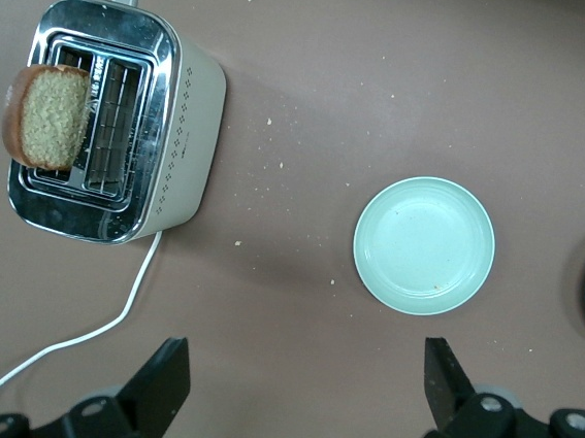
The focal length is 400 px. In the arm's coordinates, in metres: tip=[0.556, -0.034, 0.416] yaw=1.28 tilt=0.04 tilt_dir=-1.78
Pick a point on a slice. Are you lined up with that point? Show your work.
Slice: at (44, 121)
Going straight down, the gripper lands at: (339, 210)
Gap right in the picture ≈ -0.278 m
Gap up in the picture ≈ 0.118 m
Picture right, in the arm's axes = (cos(yaw), sin(yaw)) = (cos(1.28), sin(1.28)) = (0.287, 0.958)
Picture up, in the arm's axes = (-sin(yaw), cos(yaw)) = (-0.958, 0.287)
Move = gap right × picture right + gap up × picture up = -0.278 × (0.287, 0.958) + 0.118 × (-0.958, 0.287) = (-0.193, -0.232) m
Goal = tip + move = (0.556, -0.034) + (-0.193, -0.232) = (0.363, -0.266) m
Length of the move = √((-0.193)² + (-0.232)²) = 0.302 m
Lined up (within 0.02 m)? 0.302 ≥ 0.02, so no
